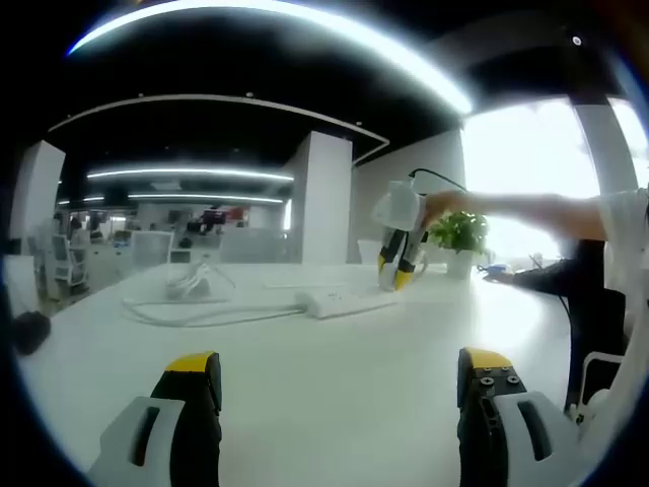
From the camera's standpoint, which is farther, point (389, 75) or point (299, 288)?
point (389, 75)

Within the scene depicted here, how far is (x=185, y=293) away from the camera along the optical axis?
1.088 feet

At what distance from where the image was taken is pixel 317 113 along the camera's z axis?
8.118 feet

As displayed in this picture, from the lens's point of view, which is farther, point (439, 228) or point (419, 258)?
point (439, 228)

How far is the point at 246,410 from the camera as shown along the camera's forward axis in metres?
0.116

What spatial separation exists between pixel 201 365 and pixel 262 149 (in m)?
4.219

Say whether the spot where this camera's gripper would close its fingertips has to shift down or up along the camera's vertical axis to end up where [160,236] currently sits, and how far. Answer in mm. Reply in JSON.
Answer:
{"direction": "up", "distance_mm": 187}

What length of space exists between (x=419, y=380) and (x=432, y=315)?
20.5cm

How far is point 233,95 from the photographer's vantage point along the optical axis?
6.693ft

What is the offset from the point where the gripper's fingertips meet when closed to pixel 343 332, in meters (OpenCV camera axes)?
(0.016, 0.055, 0.150)

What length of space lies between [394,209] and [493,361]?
0.977ft

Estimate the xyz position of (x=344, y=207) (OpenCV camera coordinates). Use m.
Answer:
(0.174, -0.701, 3.252)

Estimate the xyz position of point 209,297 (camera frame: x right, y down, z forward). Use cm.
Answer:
(-22.2, 8.0, 33.6)

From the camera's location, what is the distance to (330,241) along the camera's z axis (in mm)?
3198

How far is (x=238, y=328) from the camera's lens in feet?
0.837

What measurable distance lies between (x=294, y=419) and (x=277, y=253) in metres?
1.244

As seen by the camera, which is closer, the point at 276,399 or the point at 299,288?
the point at 276,399

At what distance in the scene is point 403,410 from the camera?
0.412ft

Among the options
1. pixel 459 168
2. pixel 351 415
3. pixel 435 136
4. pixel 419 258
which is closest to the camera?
pixel 351 415

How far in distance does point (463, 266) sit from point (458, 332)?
2.434 ft

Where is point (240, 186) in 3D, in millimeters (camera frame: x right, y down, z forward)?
(-1940, -1411, 4085)

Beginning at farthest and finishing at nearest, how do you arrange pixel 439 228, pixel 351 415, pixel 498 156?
pixel 498 156 → pixel 439 228 → pixel 351 415

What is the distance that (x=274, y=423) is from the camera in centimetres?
10.8

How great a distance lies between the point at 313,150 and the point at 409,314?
3132 millimetres

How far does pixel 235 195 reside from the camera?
4.083 metres

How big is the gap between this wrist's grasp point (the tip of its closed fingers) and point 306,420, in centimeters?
6.8

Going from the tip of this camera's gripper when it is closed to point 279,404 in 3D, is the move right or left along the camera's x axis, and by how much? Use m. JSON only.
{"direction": "left", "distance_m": 0.038}
